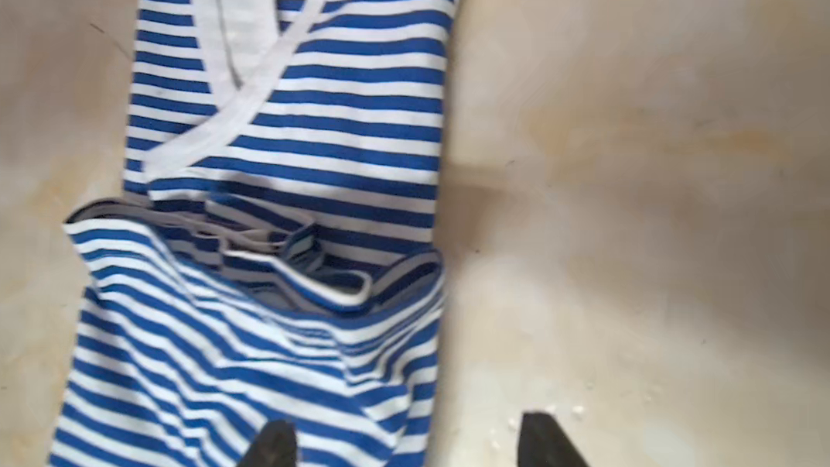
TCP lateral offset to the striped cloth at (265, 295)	Left 4.5 centimetres
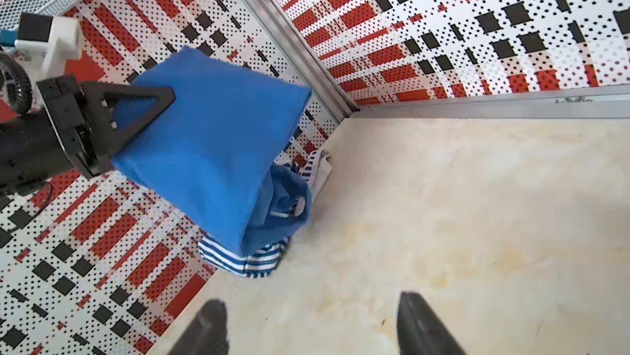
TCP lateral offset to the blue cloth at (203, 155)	Left 9.8 centimetres
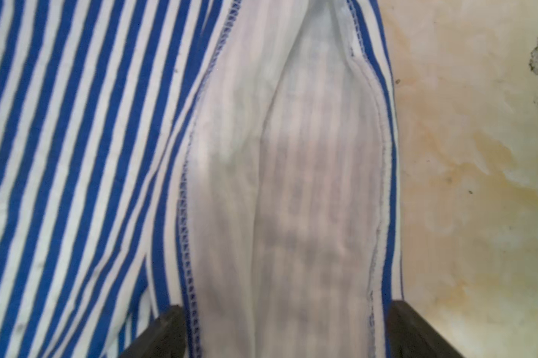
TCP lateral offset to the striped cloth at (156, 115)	Left 5.7 centimetres
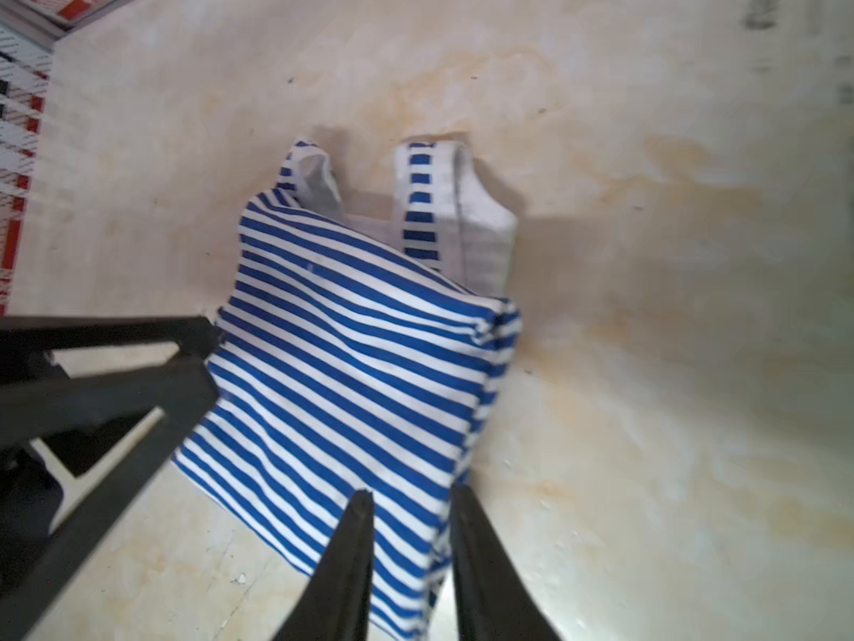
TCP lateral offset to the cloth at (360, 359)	Left 2.2 centimetres
